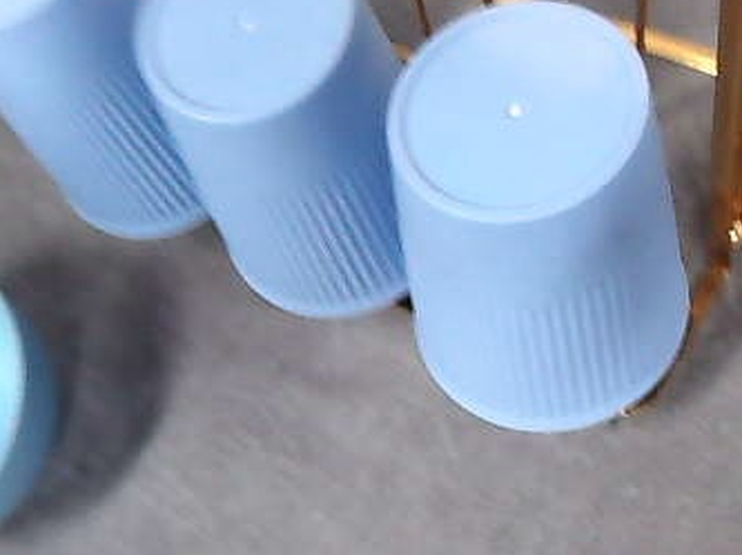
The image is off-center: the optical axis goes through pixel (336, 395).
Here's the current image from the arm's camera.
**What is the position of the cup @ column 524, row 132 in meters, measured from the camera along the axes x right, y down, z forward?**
(0.040, -0.056, 0.213)

